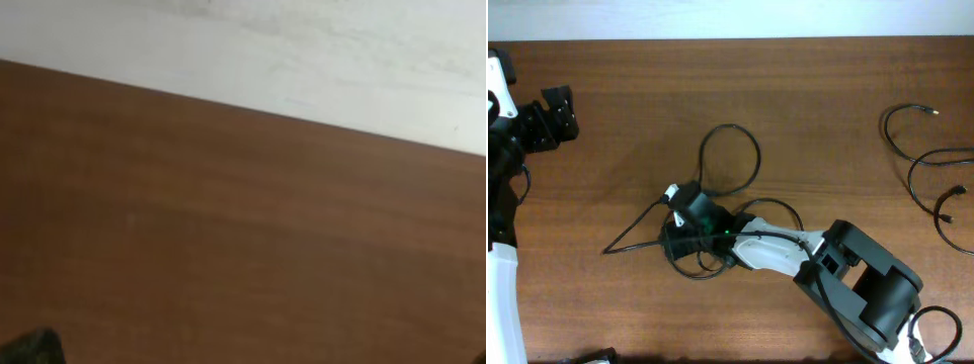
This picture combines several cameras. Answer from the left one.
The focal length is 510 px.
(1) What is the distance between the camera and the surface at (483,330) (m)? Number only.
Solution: 0.473
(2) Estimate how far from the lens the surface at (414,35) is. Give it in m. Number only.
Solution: 0.487
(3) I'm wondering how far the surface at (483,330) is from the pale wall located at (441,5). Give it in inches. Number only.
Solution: 12.4
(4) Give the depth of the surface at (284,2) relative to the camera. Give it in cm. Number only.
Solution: 49.0
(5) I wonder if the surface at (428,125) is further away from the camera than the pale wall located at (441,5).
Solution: yes
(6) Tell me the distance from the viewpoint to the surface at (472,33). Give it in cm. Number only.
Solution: 47.1
